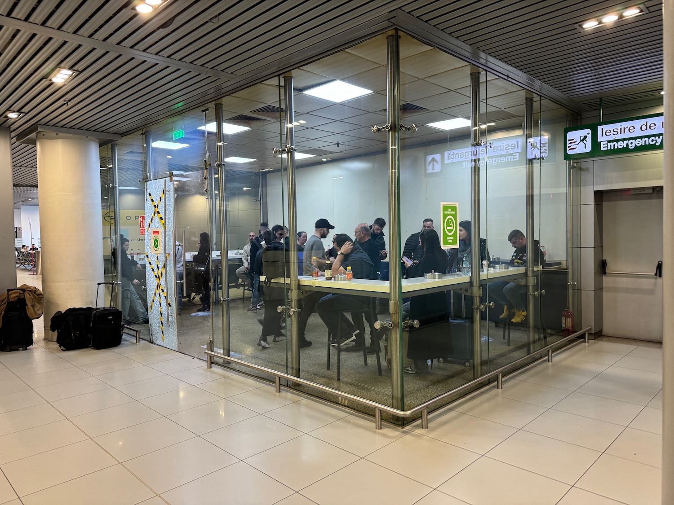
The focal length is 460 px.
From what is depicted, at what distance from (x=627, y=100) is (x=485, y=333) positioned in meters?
3.72

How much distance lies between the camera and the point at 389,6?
334 centimetres

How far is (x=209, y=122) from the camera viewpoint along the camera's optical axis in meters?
5.59

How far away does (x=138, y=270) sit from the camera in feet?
23.0

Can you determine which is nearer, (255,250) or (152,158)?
(255,250)

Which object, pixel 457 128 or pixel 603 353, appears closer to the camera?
pixel 457 128

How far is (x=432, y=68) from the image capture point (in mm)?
4016

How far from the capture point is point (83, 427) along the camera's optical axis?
376cm

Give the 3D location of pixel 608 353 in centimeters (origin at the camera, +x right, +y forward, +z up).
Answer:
(333, 569, -125)

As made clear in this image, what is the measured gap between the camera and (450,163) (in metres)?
4.20

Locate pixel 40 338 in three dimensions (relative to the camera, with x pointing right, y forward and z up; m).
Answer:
(-4.58, 7.16, -1.33)

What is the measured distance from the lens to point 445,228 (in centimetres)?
418

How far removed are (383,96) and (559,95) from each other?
3.13 meters

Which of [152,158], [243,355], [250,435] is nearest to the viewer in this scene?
[250,435]

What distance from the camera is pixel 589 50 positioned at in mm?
4359

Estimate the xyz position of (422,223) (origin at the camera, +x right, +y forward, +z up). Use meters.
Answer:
(0.72, 3.92, 0.24)

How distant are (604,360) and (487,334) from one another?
72.8 inches

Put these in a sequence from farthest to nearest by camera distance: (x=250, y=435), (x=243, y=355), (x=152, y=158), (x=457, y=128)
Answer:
(x=152, y=158) → (x=243, y=355) → (x=457, y=128) → (x=250, y=435)

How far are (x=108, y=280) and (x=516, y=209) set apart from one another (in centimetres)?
651

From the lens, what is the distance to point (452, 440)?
11.1ft

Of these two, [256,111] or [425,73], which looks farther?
[256,111]

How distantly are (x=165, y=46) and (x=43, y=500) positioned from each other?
3.51 metres

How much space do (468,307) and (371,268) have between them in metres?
1.18
